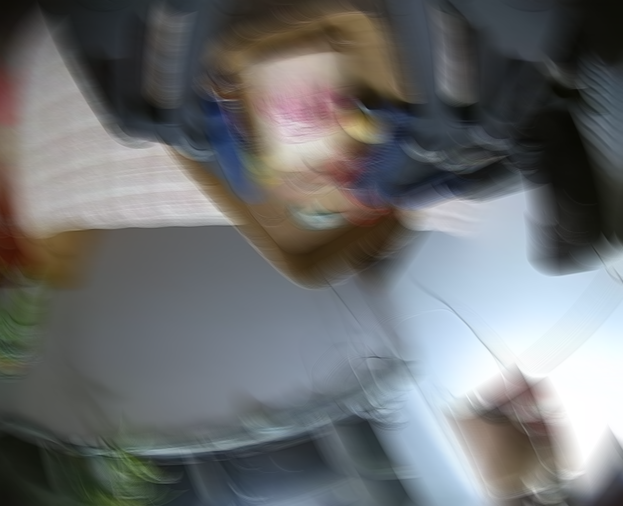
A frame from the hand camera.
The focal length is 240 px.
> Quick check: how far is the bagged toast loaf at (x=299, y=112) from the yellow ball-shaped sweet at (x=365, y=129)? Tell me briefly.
Looks like 2.4 inches.
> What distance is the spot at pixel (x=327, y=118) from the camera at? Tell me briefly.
About 6.8 inches from the camera.
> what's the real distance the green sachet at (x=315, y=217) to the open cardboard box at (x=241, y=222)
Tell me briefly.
roughly 4.5 inches
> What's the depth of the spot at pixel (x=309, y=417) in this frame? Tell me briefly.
Depth: 18.0 inches.
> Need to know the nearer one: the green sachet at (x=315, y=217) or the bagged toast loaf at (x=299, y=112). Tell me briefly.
The bagged toast loaf, it seems.
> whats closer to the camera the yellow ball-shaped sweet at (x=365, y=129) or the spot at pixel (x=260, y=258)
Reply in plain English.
The yellow ball-shaped sweet at (x=365, y=129), by the look of it.
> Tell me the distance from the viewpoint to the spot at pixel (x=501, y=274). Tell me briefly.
Looks like 16.8 inches.
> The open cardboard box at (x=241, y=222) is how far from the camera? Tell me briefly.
7.8 inches or so.
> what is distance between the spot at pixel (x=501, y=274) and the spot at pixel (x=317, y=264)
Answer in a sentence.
They're about 17.8 inches apart.
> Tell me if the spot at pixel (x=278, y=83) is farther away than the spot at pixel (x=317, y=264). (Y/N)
N
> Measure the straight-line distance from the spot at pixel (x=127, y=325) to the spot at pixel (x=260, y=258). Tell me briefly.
About 18.2 inches apart.
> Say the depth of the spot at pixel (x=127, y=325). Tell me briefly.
Looks like 17.4 inches.
